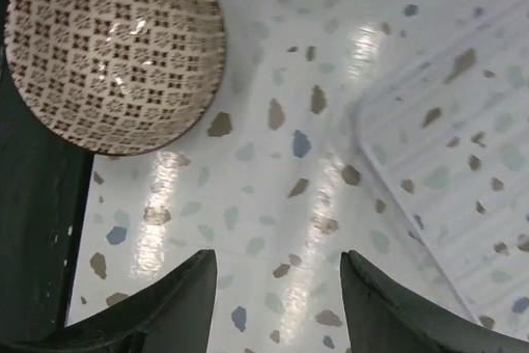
### If the hand keeps moving straight where it points, how far until the fingertips are level with the bowl located at (116, 37)?
A) 68.8cm
B) 16.6cm
C) 26.7cm
D) 42.9cm
B

### Should the end effector go left or right so it's aligned with the bowl located at (116, 37)?
A) left
B) right
A

